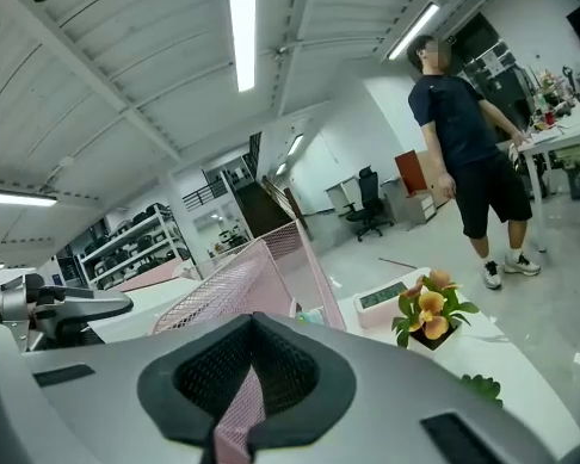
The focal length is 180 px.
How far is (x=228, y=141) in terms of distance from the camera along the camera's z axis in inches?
111.81

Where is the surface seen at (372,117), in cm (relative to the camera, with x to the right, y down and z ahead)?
(145.0, -186.5, 264.5)

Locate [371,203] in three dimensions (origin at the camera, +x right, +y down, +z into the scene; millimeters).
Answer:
(1365, -460, 2933)

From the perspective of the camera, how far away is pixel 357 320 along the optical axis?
426mm

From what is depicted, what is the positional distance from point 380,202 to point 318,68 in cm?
240.7

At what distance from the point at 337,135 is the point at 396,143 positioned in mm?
1370

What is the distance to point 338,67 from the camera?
2.484 m

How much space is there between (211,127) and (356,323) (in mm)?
3291

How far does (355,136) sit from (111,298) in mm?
3881

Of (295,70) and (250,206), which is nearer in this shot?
(295,70)

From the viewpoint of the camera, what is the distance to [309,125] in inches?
159.21

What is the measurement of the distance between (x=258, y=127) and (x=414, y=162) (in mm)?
2652

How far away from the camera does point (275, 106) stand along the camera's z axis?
280.9 cm

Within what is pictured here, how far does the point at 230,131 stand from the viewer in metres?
2.833

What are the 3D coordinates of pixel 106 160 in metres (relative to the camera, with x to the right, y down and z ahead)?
(-2.598, -1.039, 1.662)

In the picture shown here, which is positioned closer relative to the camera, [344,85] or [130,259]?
[130,259]

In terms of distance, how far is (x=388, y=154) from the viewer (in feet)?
9.204

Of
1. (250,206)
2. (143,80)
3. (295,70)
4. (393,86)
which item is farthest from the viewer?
(250,206)

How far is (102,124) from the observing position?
114.5 cm

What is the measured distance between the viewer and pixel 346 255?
272.7cm

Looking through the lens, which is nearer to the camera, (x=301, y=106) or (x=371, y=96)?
(x=371, y=96)

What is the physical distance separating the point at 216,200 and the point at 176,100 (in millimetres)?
2851

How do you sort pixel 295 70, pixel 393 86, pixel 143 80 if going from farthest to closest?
pixel 393 86, pixel 295 70, pixel 143 80
